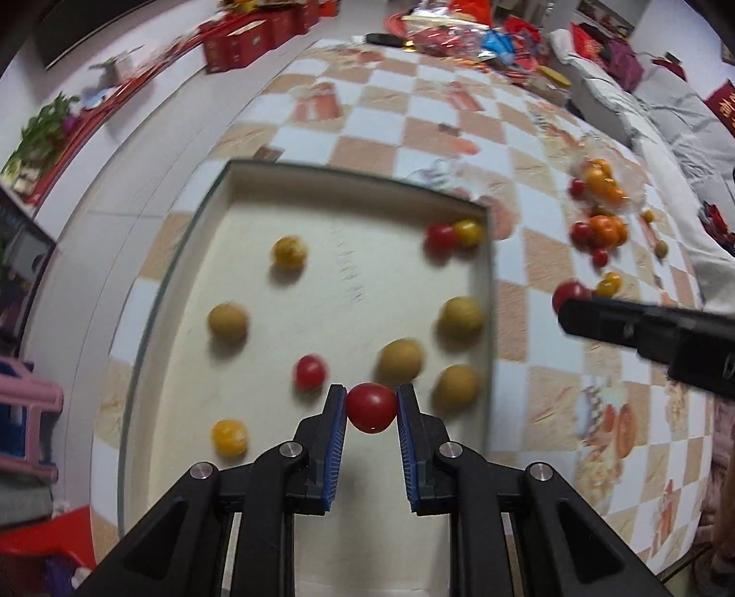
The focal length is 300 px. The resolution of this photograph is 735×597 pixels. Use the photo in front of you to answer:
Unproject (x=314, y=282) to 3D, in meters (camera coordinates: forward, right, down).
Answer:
(0.199, -0.036, -0.011)

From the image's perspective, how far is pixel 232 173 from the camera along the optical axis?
20.6cm

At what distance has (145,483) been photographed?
0.128m

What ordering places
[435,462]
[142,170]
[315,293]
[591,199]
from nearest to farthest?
[435,462] → [315,293] → [591,199] → [142,170]

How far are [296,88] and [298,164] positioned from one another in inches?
7.87

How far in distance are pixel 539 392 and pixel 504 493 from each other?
0.521 ft

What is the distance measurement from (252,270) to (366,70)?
1.171 ft

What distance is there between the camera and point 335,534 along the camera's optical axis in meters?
0.138

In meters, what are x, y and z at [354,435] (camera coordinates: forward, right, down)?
(0.164, -0.008, 0.082)

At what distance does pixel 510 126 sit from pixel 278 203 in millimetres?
330

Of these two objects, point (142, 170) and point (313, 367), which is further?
point (142, 170)

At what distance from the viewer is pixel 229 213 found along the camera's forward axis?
0.711 feet

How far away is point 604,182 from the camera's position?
0.818ft

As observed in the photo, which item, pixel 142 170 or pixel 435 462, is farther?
pixel 142 170

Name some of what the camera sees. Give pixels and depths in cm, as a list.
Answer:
- shallow rectangular cream-coloured tray (321,181): 21.3 cm
- round red cherry tomato (371,407): 10.9 cm

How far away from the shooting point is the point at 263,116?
272 millimetres

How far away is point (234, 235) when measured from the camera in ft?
0.685

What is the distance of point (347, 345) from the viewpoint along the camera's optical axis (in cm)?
18.5
